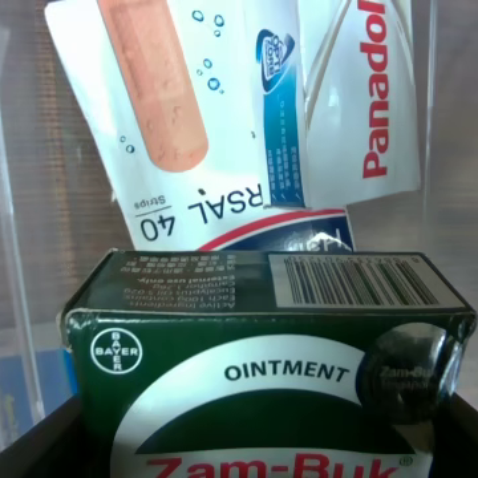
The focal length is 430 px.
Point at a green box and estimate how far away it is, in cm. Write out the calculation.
Pixel: (266, 360)
Opposite edges: (75, 363), (458, 366)
Span in the image = sqrt((458 - 75)^2 + (366 - 363)^2) = 383 px
True span ≈ 5.9 cm
Distance from the camera = focal length * true span / span in the image = 430 * 5.9 / 383 = 6.6 cm
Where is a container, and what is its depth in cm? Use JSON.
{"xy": [21, 210], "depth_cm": 16.5}
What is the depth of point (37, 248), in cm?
17.0
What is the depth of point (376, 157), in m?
0.132
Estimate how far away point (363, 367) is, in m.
0.065
